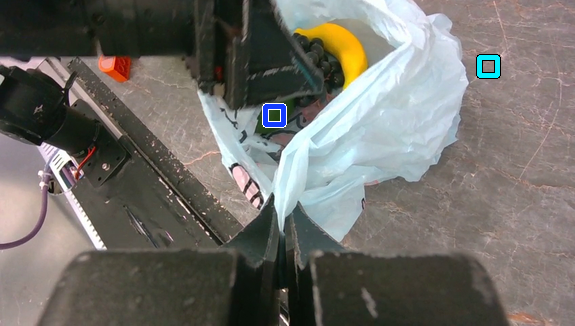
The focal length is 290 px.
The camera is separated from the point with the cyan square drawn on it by 31.9 cm.
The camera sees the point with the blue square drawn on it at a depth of 33.5 cm.
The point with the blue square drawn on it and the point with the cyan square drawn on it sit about 24.1 cm from each other.
